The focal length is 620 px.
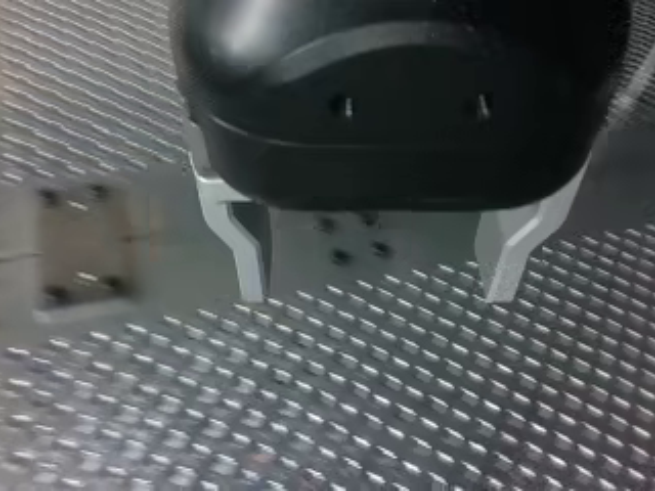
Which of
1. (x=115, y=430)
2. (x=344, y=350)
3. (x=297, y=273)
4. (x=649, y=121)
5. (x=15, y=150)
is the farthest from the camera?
(x=649, y=121)

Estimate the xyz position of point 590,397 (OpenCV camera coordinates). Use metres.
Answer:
(0.155, 0.090, 0.365)

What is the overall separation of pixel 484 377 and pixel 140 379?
7.66 inches

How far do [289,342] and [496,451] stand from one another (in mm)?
128

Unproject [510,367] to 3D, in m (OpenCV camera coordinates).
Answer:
(0.110, 0.073, 0.370)

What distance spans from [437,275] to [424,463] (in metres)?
0.13

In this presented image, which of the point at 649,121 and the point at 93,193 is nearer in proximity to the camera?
the point at 93,193

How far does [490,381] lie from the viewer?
36.2 centimetres

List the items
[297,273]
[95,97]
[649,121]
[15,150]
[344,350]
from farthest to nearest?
1. [649,121]
2. [95,97]
3. [15,150]
4. [297,273]
5. [344,350]

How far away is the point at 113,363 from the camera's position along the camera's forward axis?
0.33 metres

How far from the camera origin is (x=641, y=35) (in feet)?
2.23

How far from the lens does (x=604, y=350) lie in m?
0.39

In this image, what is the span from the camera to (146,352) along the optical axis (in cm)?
34.1

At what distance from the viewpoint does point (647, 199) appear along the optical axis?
0.50 m

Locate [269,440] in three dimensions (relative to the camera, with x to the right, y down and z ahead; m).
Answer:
(-0.030, 0.101, 0.318)

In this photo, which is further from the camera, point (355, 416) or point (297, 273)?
point (297, 273)

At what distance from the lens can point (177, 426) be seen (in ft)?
1.04

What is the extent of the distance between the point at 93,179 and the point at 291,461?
0.771 ft

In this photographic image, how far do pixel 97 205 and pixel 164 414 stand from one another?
0.15m

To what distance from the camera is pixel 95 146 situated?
1.456 feet

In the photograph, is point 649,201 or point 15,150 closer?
point 15,150

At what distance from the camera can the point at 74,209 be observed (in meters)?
0.40

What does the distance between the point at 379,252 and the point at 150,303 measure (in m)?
0.15
